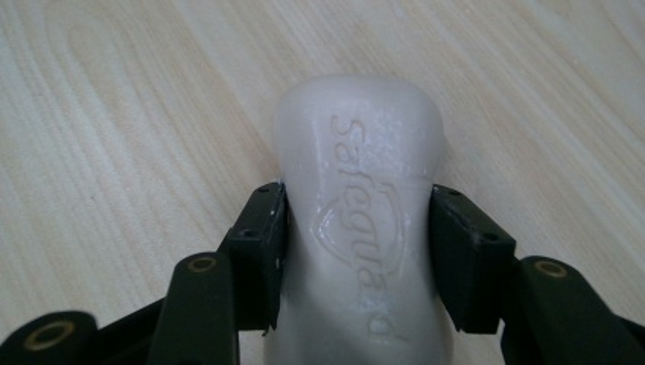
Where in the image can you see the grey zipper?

I can't find the grey zipper in this picture.

Find the soap and give the pixel.

(356,213)

